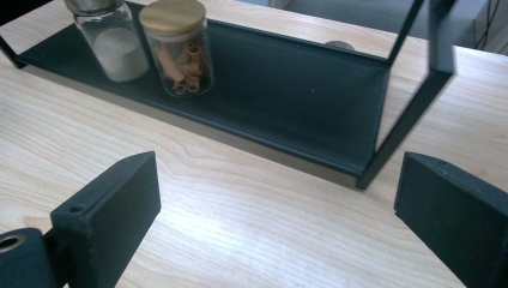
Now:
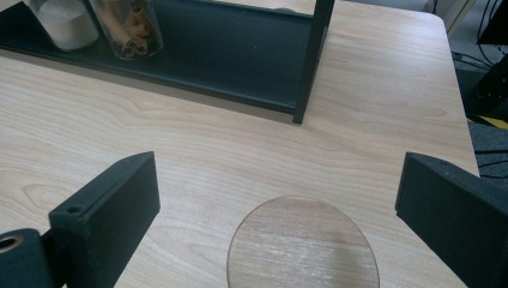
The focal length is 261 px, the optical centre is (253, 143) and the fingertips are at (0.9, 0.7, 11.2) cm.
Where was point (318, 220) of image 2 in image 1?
out of view
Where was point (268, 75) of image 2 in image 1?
[329, 127]
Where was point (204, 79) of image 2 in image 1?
[258, 128]
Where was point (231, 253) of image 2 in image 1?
out of view
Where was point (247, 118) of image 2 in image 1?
[304, 177]
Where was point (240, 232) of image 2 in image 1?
out of view
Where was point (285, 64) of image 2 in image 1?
[347, 114]
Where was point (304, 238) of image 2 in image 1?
out of view
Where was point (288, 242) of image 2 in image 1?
out of view
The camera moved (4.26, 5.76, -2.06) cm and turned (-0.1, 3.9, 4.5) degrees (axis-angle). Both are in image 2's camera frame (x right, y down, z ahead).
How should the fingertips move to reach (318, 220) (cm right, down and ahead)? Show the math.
Match in image 1: out of view, so can't triangulate
Depth ≈ 12.8 cm
Right of the camera = (x - centre x) * depth / focal length = (318 - 253) * 12.8 / 261 = 3.2 cm
Down from the camera = (y - centre y) * depth / focal length = (220 - 143) * 12.8 / 261 = 3.8 cm
From the fingertips = (right, down, depth) - fingertips = (3.2, 3.8, 12.8) - (0.9, 0.7, 11.2) = (2.3, 3.1, 1.6) cm
Would the fingertips close on that exact spot? no
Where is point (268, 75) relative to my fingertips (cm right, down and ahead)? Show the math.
Match in image 1: (329, 127)
Lens distortion: small
With the camera's turn undone = (329, 127) rotated by (0.1, -3.9, -4.5) degrees = (309, 122)
Parallax in y = 122 - 75 = 47 px
Pixels from centre = 122 - 143 = -21 px
Depth = (focal length * move down - pixels from centre * move ahead) / parallax = (261 * 5.76 - (-21) * (-2.06)) / 47 = (1503.36 - 43.26) / 47 = 1460.1 / 47 = 31.1 cm
Right of the camera = (x - centre x) * depth / focal length = (268 - 253) * 31.1 / 261 = 1.8 cm
Down from the camera = (y - centre y) * depth / focal length = (75 - 143) * 31.1 / 261 = -8.1 cm
From the fingertips = (right, down, depth) - fingertips = (1.8, -8.1, 31.1) - (0.9, 0.7, 11.2) = (0.9, -8.8, 19.9) cm
Would the fingertips close on that exact spot? no
